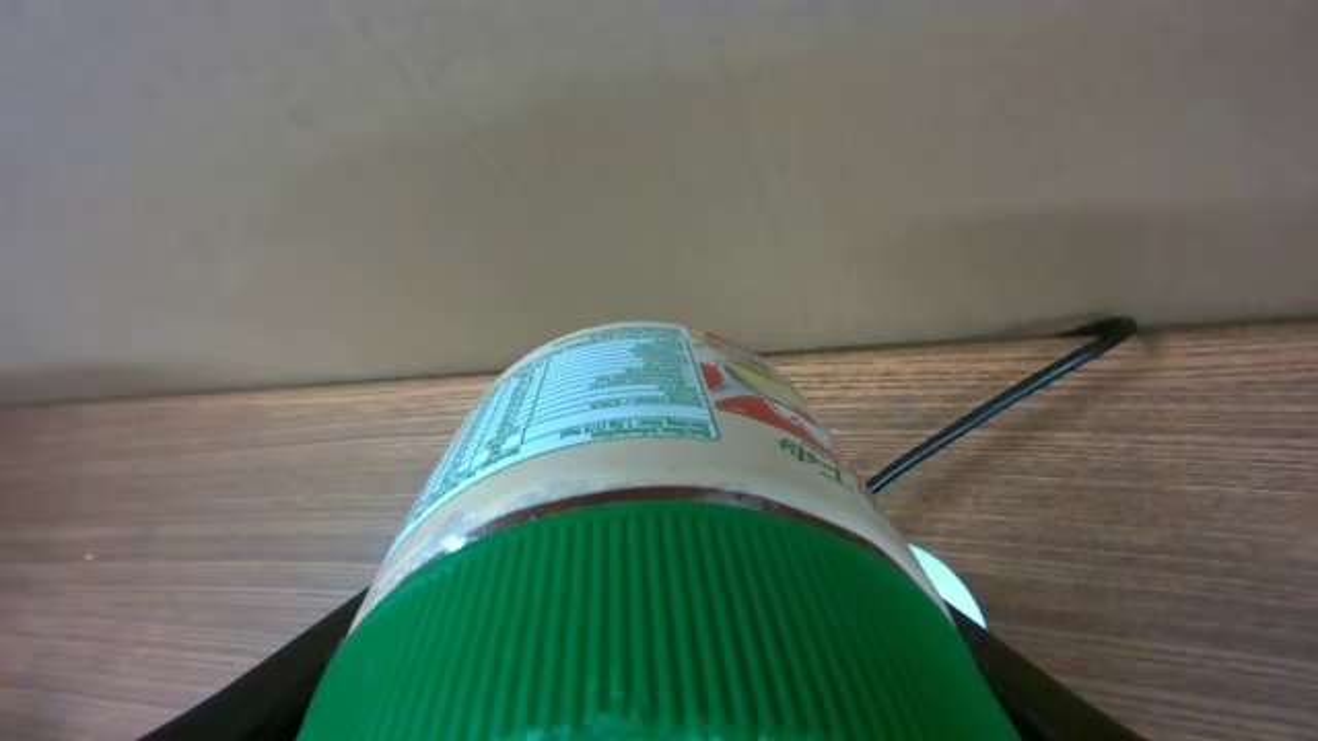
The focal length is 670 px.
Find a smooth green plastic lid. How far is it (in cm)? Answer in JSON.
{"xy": [639, 618], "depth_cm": 5.7}
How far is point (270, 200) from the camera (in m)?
0.24
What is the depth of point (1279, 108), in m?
0.15
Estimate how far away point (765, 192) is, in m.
0.20
